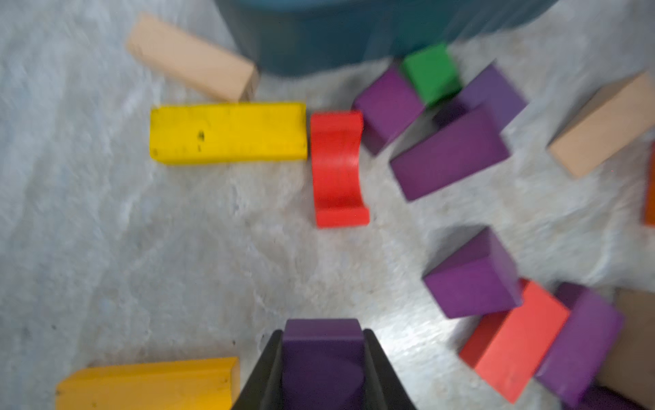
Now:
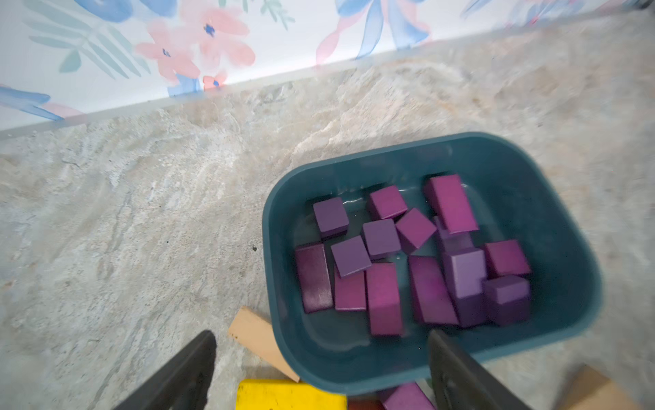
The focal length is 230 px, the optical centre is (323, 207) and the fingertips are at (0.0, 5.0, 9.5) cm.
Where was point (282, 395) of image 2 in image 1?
[215, 117]
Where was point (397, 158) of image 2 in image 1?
out of view
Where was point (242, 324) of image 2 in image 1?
[147, 35]
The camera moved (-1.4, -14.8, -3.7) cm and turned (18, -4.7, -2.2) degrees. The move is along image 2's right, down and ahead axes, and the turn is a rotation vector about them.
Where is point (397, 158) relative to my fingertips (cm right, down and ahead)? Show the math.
In image 1: out of view, so can't triangulate
Depth by eye ≈ 21.7 cm
Right of the camera ≈ 7.0 cm
Down from the camera ≈ -4.4 cm
Offset = (right, down, depth) − fingertips = (7.0, -4.4, 21.7) − (0.0, 5.0, 9.5) = (7.0, -9.4, 12.2) cm
Between the fingers? no
